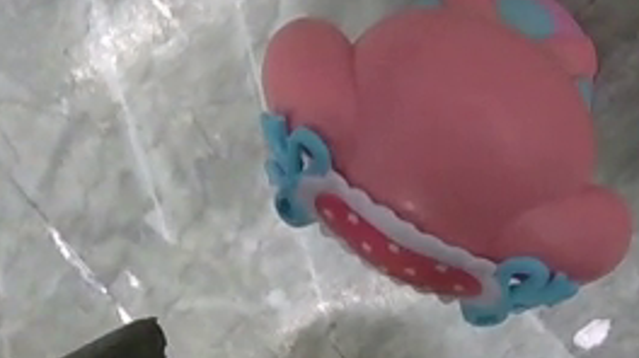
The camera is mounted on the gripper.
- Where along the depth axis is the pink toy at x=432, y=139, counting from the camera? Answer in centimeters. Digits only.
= 12.2
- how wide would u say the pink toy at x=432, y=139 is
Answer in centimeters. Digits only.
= 4.5
